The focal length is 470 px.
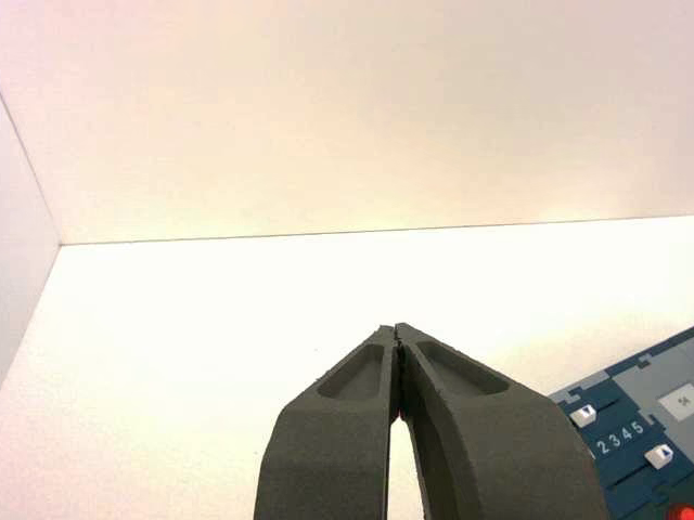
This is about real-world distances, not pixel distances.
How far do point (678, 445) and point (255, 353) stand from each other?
1.414ft

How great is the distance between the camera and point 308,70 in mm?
552

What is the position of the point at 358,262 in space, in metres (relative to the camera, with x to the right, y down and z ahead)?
(0.017, 0.004, 0.674)

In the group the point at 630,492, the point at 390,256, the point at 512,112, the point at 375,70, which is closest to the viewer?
the point at 630,492

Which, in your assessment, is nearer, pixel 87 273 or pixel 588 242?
pixel 87 273

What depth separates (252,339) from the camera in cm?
56.9

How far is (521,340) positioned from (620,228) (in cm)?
33.5

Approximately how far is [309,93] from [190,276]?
288mm

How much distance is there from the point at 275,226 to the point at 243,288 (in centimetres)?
11.5

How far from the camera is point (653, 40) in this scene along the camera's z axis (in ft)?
1.909

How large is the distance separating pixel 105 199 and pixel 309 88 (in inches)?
12.15

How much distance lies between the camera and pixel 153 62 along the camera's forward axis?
524 mm

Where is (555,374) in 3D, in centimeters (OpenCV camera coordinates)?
(25.0, 13.7, 55.0)

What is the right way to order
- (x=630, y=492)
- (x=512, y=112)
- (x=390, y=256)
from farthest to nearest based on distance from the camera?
(x=390, y=256) > (x=512, y=112) > (x=630, y=492)

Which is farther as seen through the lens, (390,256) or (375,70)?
(390,256)

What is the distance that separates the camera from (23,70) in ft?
1.686

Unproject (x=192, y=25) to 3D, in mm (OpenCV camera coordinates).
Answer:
(-164, -251, 504)

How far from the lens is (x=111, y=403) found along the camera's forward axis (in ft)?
1.647

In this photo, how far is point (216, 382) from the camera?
1.723 feet

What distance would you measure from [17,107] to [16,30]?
0.087 meters

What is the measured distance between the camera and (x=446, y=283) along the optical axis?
2.141 ft

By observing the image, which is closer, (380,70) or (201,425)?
(201,425)

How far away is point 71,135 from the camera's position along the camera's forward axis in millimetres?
567
